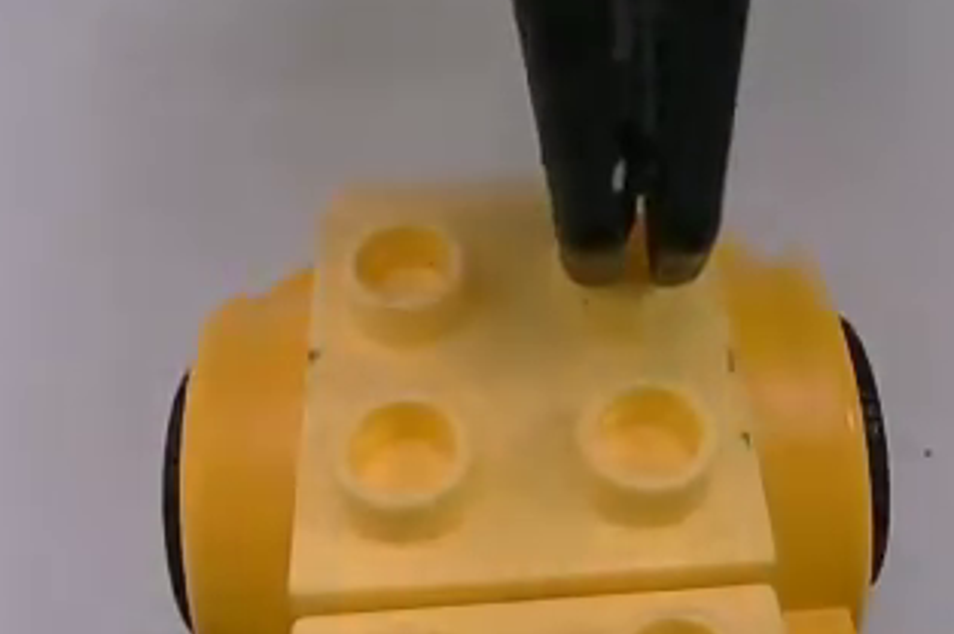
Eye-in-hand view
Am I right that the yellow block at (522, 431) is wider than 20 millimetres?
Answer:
Yes.
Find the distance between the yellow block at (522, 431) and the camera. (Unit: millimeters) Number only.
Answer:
85
